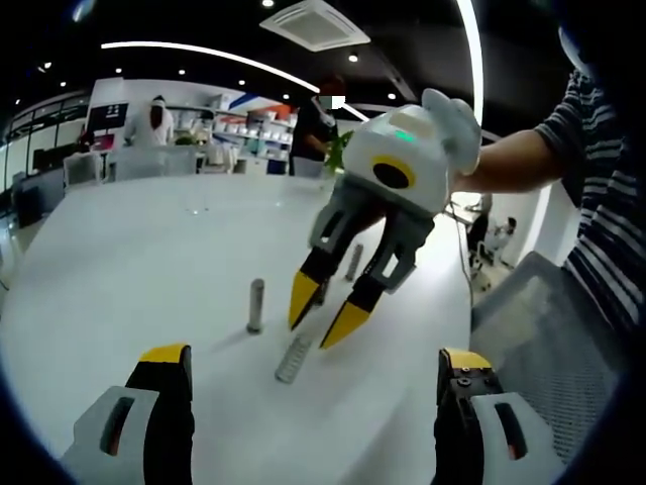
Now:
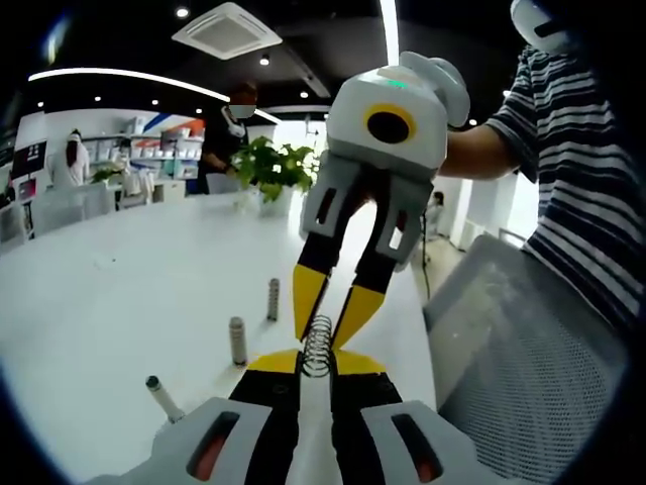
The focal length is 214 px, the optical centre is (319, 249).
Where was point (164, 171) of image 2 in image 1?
[247, 148]
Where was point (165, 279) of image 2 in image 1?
[256, 234]
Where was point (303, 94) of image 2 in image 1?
[391, 95]
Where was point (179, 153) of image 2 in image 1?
[263, 133]
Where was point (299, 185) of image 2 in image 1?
hidden
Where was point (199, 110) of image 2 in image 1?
[286, 96]
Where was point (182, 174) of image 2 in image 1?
[265, 153]
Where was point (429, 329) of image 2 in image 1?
[473, 329]
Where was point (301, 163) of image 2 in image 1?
hidden
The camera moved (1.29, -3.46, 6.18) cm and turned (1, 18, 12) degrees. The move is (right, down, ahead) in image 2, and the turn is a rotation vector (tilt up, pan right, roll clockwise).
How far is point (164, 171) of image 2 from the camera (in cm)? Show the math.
In image 1: (247, 148)
Lens distortion: too large to triangulate
Estimated depth: about 331.0 cm
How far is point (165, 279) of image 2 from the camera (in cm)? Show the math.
In image 1: (256, 234)
Lens distortion: too large to triangulate
Estimated depth: about 29.1 cm
